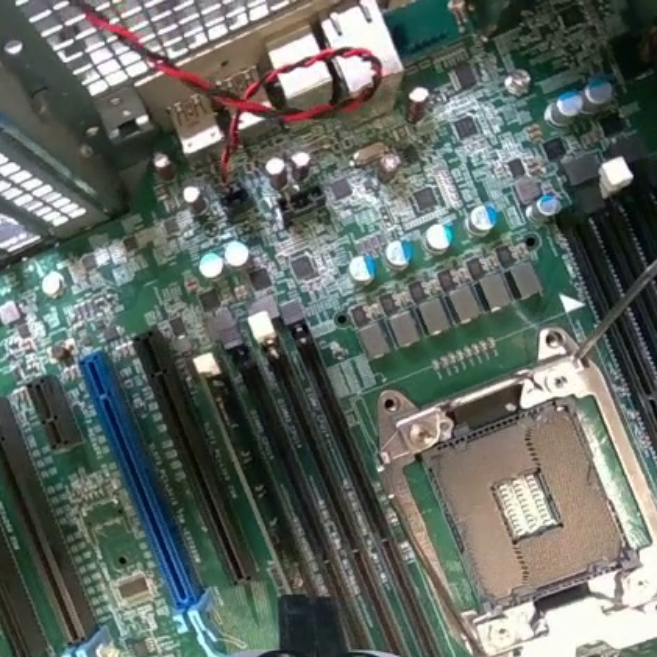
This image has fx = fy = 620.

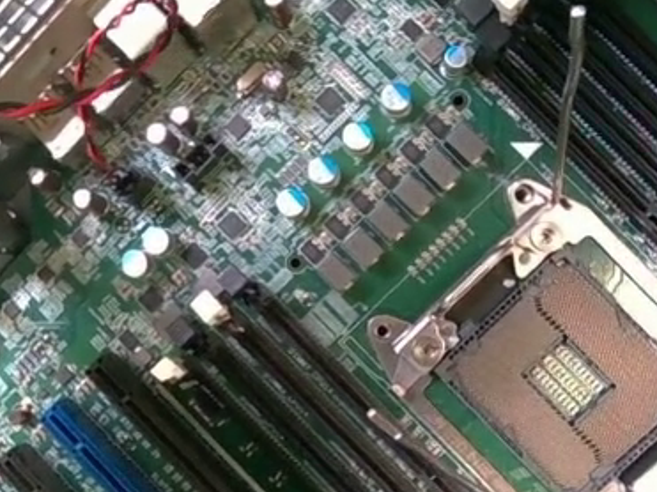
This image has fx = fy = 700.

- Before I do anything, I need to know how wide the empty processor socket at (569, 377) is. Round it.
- The real-world width of the empty processor socket at (569, 377) is close to 0.06 m.
